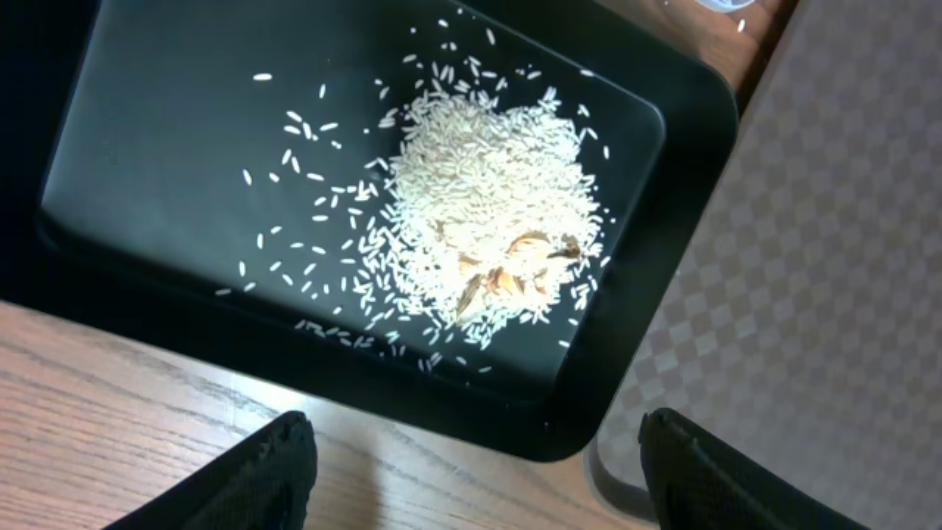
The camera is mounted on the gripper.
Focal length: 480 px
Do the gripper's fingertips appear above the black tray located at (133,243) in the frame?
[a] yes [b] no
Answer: b
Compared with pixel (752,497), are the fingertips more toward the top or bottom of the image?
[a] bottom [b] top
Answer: b
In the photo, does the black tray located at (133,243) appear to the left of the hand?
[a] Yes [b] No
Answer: a
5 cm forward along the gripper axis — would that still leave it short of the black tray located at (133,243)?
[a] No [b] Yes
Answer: b
